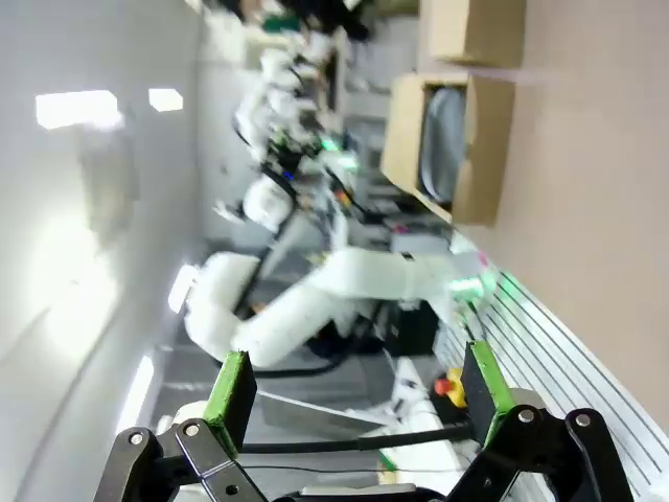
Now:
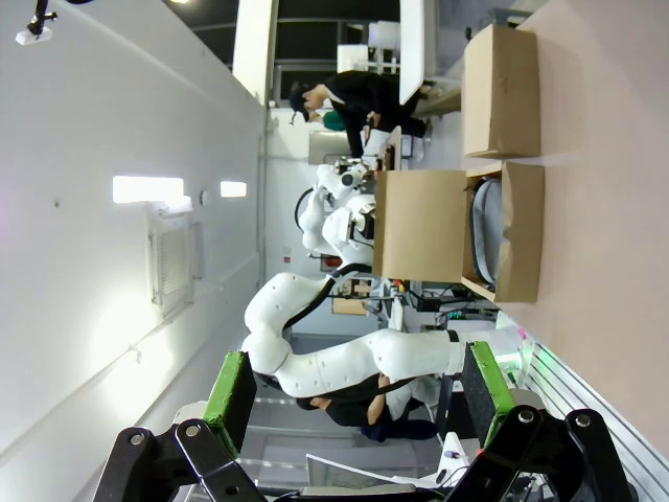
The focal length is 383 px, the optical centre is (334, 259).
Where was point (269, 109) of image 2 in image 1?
[203, 14]
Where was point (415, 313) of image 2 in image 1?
[360, 227]
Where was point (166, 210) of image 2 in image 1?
[98, 131]
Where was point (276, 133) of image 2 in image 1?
[210, 39]
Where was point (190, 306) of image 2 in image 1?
[128, 230]
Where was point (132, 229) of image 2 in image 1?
[61, 156]
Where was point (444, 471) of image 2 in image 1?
[402, 400]
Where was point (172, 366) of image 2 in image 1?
[115, 298]
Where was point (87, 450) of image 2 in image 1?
[39, 399]
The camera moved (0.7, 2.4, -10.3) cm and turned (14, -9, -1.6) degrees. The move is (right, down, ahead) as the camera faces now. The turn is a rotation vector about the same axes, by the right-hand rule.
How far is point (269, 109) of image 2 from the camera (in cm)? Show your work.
Match in image 1: (203, 14)
Lens distortion: too large to triangulate
Depth by eye ≈ 561.0 cm
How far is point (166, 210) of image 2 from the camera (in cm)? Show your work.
Match in image 1: (98, 131)
Lens distortion: too large to triangulate
Depth by eye ≈ 278.0 cm
